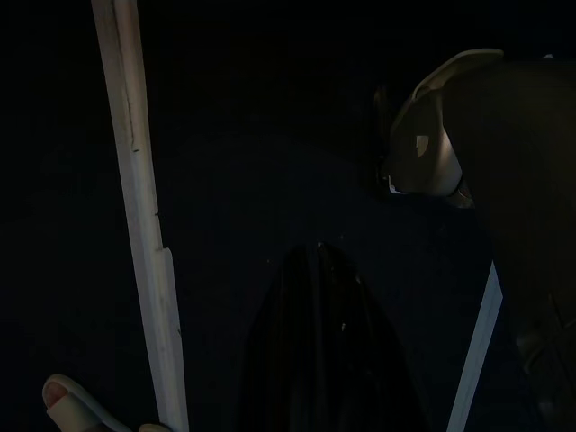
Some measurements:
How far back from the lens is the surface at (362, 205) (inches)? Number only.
23.3
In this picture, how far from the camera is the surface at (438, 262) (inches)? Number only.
24.5
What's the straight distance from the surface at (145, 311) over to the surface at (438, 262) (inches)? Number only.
22.5
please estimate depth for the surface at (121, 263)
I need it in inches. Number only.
27.2
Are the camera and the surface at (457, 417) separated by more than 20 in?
yep
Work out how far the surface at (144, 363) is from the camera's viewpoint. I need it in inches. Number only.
31.1
